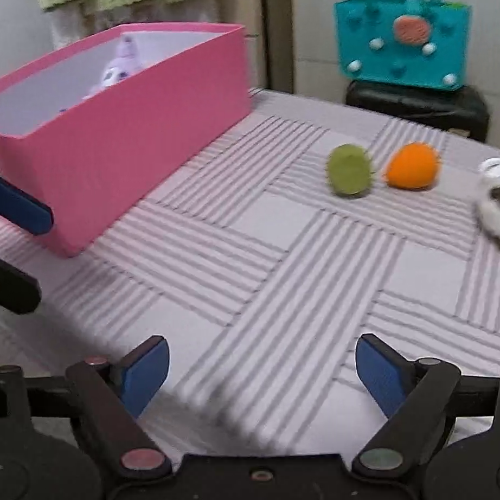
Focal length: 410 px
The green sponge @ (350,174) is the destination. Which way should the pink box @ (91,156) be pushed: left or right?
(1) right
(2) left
(1)
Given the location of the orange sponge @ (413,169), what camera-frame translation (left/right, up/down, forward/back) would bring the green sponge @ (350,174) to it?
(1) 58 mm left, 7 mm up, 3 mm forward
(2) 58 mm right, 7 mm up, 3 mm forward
(2)
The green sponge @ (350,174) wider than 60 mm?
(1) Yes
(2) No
(2)
